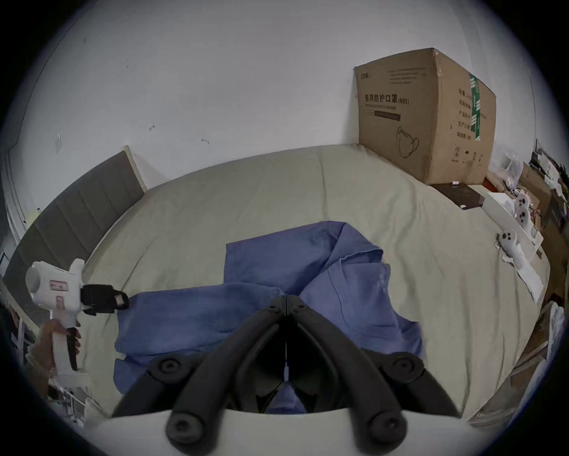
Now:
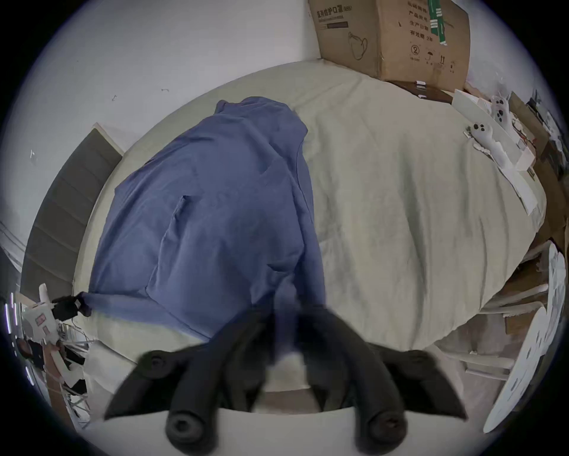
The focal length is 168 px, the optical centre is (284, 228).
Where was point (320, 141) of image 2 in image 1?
[407, 286]
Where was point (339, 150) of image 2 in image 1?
[423, 299]
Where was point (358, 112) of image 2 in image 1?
[427, 244]
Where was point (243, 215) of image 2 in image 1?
hidden
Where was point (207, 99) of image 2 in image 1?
[252, 171]
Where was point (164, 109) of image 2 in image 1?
[200, 162]
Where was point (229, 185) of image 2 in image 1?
hidden
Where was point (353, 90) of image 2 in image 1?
[413, 207]
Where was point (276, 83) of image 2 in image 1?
[334, 178]
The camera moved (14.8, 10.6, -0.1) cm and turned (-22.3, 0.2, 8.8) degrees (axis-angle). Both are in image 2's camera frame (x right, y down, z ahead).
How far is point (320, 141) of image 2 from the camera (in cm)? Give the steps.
Match in image 1: (407, 286)
Lens distortion: too large to triangulate
Estimated depth ≈ 22.8 cm
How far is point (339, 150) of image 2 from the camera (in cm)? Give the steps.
Match in image 1: (423, 299)
Lens distortion: too large to triangulate
Estimated depth ≈ 21.1 cm
